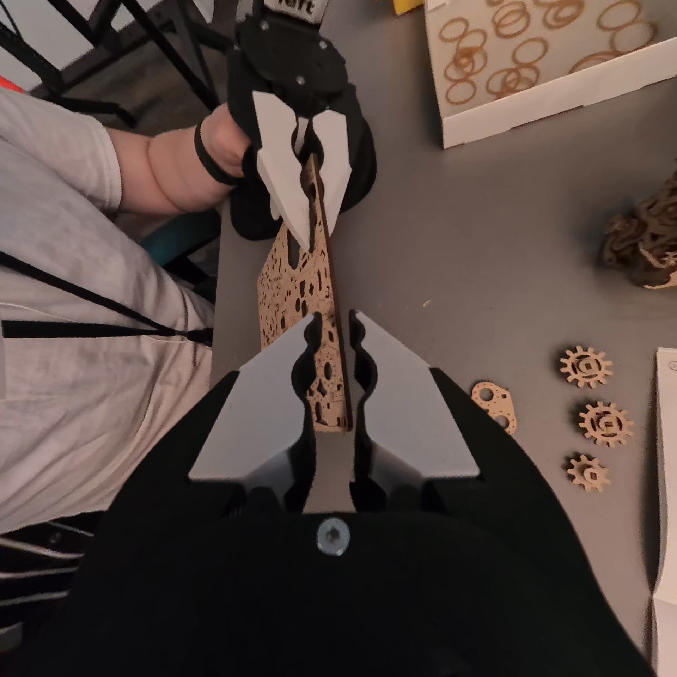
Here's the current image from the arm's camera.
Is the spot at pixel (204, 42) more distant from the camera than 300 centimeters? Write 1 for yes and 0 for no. 0
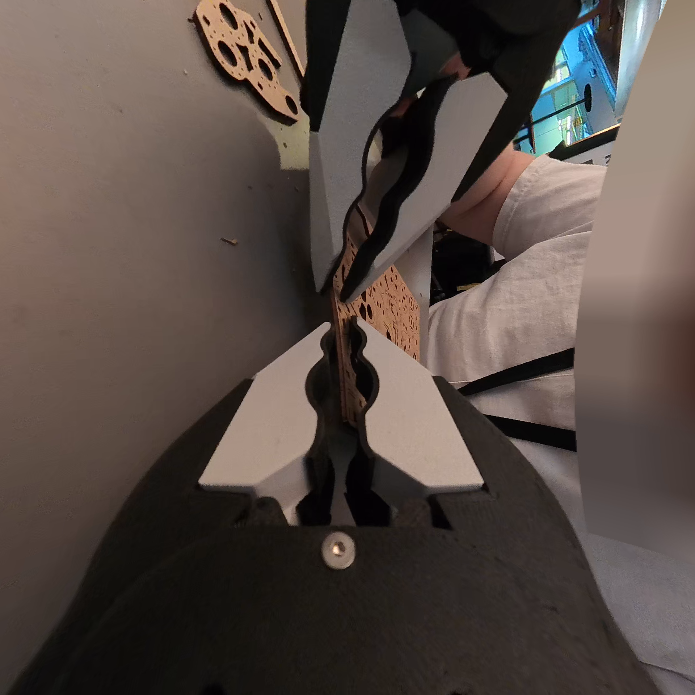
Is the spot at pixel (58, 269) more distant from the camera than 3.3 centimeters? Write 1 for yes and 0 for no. 1
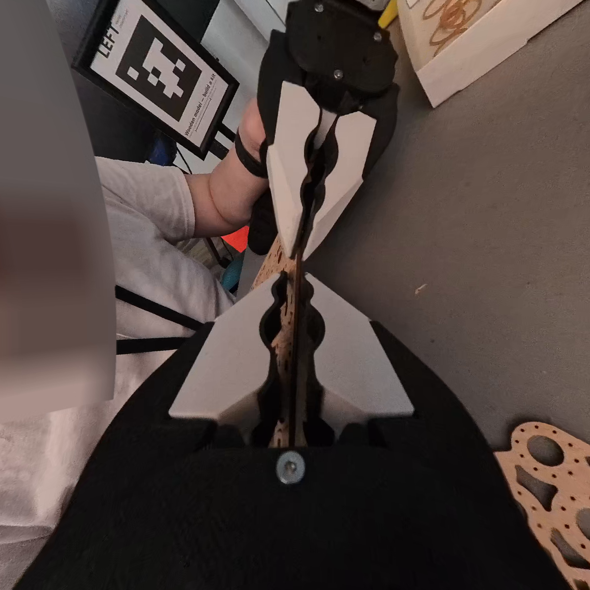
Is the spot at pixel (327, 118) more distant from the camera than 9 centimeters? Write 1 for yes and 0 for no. 1
